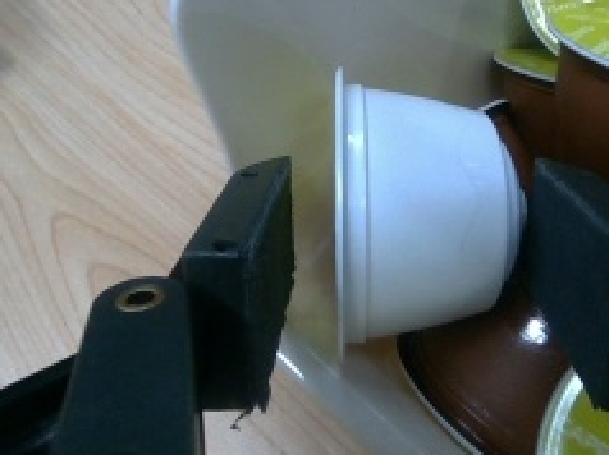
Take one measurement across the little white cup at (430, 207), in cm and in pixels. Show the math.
Actual size ≈ 2.7 cm
Edge pixels: (336, 207), (523, 207)
Size in pixels = 523 - 336 = 187 px
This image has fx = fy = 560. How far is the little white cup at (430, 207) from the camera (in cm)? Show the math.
Depth = focal length × actual size / size in pixels = 560 × 2.7 / 187 = 8.1 cm
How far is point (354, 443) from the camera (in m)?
0.14
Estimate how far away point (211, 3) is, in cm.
8.7
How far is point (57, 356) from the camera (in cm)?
16.7
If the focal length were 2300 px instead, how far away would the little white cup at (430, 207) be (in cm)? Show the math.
Depth = focal length × actual size / size in pixels = 2300 × 2.7 / 187 = 33.2 cm
